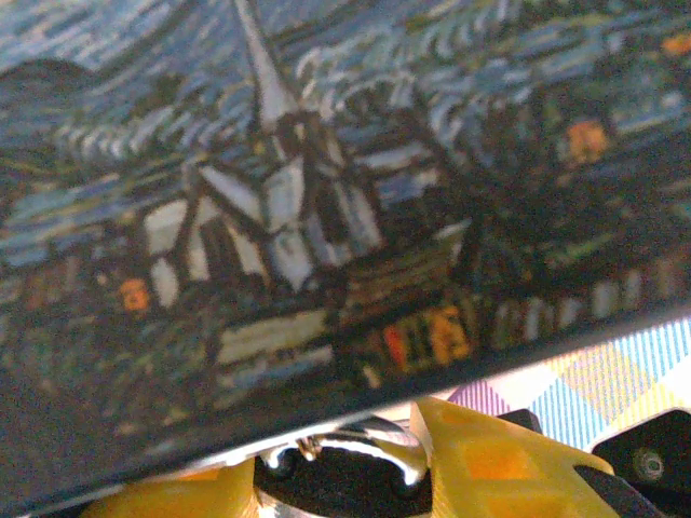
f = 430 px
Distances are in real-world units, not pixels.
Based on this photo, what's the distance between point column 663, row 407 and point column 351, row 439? about 65.8 cm
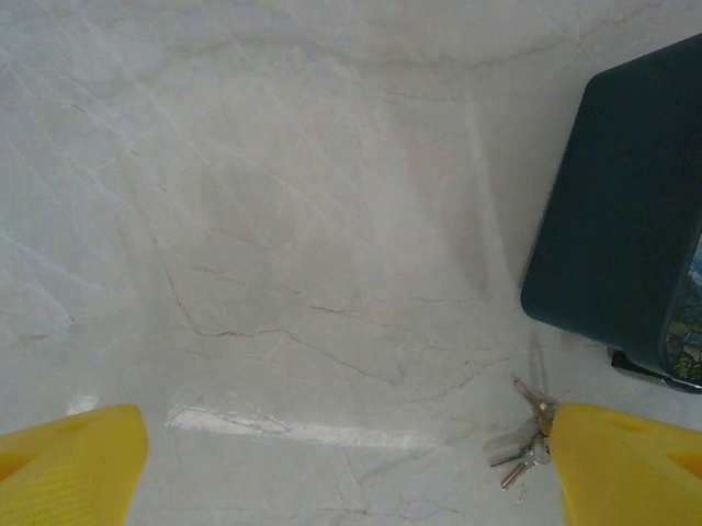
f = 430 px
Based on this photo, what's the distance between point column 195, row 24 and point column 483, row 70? about 12.2 cm
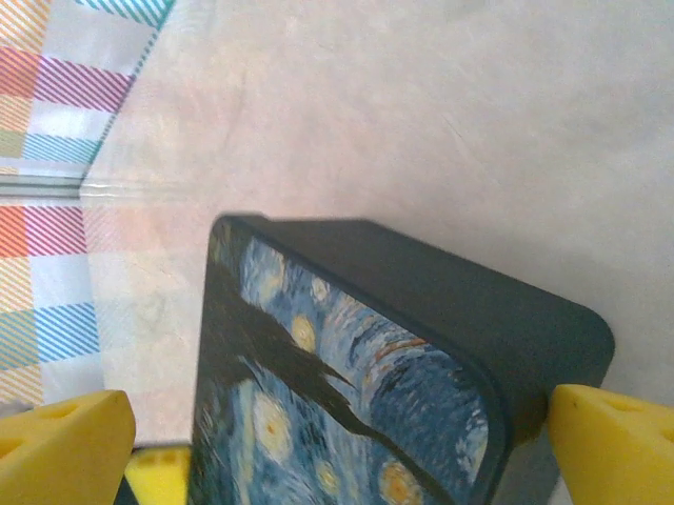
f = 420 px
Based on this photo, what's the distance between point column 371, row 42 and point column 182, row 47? about 22.4 cm
